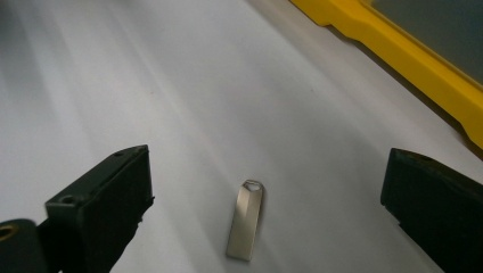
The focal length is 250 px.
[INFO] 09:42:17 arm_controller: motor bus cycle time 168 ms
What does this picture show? A close view of a pale surface with a small silver metal stick lying between two dark gripper fingers, and part of a yellow-edged object in the upper right corner.
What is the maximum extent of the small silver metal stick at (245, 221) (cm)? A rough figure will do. About 4 cm
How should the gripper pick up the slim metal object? Close the fingers gently across its narrow sides and lift it straight up.
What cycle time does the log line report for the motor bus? 168 ms
